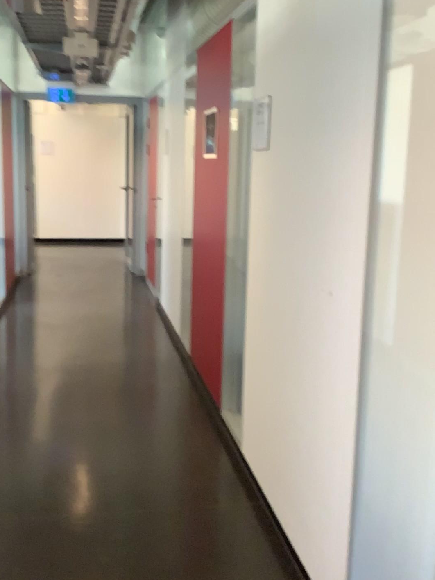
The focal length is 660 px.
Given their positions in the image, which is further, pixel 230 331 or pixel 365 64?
pixel 230 331

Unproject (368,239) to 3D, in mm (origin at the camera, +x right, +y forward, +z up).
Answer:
(402, 1763, 135)

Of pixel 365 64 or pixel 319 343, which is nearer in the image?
pixel 365 64

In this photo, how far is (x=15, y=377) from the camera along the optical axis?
4.24 metres

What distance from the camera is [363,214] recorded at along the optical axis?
1770 mm

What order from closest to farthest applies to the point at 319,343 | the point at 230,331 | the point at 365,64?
1. the point at 365,64
2. the point at 319,343
3. the point at 230,331

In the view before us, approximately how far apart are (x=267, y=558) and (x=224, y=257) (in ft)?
5.04

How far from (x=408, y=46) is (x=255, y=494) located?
202 centimetres

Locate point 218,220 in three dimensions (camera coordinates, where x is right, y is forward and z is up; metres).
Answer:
(0.01, 3.71, 0.39)

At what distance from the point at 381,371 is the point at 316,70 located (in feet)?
3.26

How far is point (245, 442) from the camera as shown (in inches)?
122

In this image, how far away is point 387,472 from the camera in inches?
66.1

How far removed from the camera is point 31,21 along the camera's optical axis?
4.13 m

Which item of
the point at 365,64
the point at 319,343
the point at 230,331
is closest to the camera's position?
the point at 365,64

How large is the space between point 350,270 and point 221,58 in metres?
2.21

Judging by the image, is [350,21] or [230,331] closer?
[350,21]

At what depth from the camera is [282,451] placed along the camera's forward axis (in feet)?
8.25

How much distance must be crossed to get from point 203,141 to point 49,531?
245cm

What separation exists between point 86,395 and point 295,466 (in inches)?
76.4

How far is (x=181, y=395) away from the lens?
4061mm

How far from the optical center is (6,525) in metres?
2.59

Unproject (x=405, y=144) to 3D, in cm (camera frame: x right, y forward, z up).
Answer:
(45, 157, 35)

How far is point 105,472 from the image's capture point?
3055 millimetres
